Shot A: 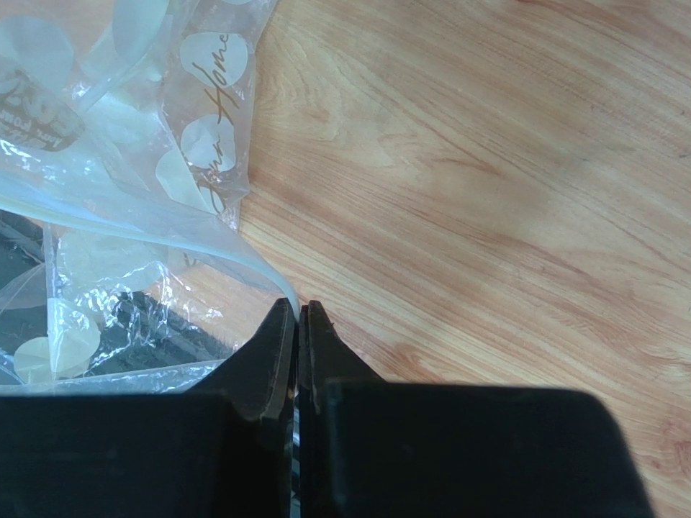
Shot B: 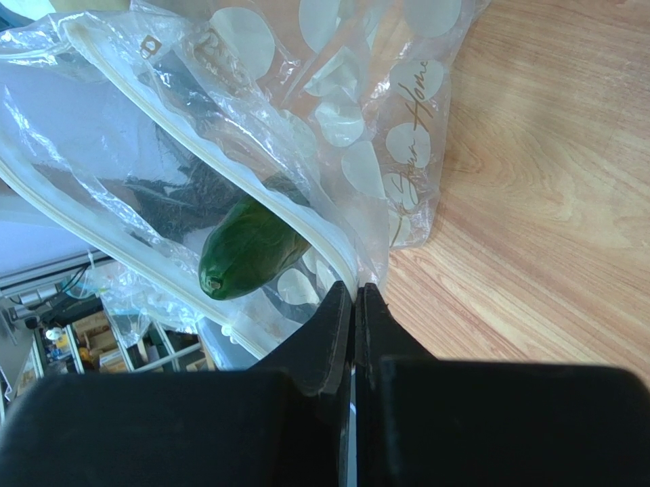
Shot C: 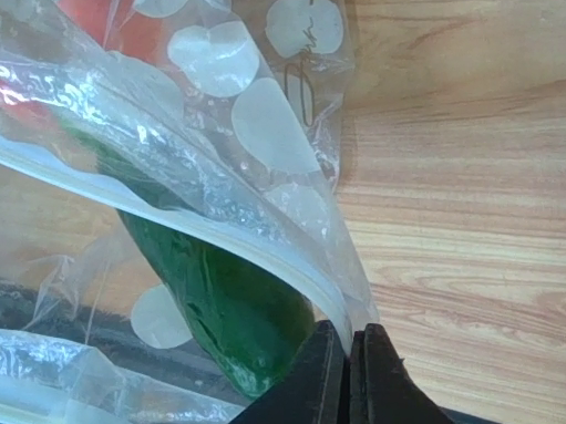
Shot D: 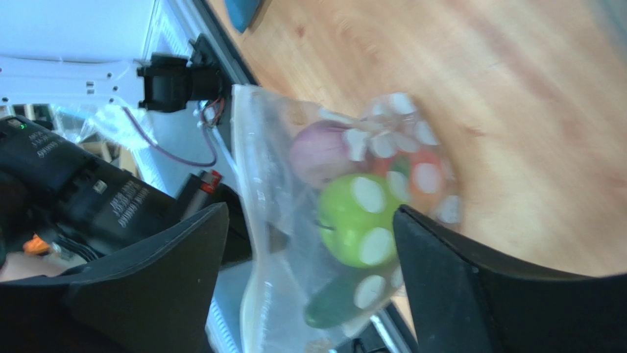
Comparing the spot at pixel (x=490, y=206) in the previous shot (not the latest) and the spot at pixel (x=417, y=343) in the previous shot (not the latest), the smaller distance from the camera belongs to the spot at pixel (x=490, y=206) in the previous shot (not the latest).
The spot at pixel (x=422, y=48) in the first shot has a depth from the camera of 19.8 cm.
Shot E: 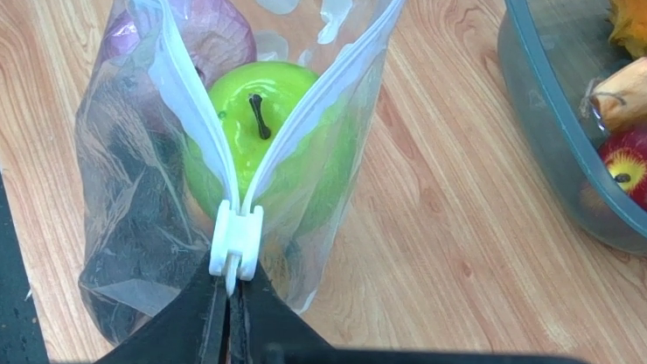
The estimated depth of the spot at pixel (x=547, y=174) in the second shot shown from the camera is 21.6 cm.
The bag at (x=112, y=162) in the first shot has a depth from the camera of 25.0 cm.
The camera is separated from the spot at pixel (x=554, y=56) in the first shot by 18.9 cm.
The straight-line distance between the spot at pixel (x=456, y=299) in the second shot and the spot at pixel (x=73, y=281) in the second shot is 87.2 cm.
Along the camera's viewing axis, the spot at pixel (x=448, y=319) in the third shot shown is 31.2 cm out.
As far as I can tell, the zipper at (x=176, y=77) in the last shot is 13.6 cm from the camera.
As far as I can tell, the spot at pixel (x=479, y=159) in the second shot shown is 24.8 cm from the camera.
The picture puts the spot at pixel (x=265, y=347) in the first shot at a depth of 10.2 cm.
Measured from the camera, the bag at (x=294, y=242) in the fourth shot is 23.1 cm away.
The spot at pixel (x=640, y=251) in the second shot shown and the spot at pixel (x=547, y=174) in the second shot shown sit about 5.6 cm from each other.
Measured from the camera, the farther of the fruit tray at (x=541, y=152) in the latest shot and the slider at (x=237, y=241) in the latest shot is the fruit tray.
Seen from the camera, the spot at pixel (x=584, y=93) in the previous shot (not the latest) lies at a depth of 24.2 cm.
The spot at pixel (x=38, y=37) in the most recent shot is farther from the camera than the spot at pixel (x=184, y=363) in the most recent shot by 31.6 cm.
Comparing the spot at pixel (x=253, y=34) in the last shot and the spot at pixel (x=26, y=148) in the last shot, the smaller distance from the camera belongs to the spot at pixel (x=253, y=34) in the last shot.
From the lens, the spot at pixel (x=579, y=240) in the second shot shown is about 21.1 cm away.
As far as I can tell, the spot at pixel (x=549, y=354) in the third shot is 28.4 cm from the camera.
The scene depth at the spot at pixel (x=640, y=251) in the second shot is 18.8 cm.
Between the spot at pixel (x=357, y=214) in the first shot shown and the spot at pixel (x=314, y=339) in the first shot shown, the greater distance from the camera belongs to the spot at pixel (x=357, y=214) in the first shot shown.
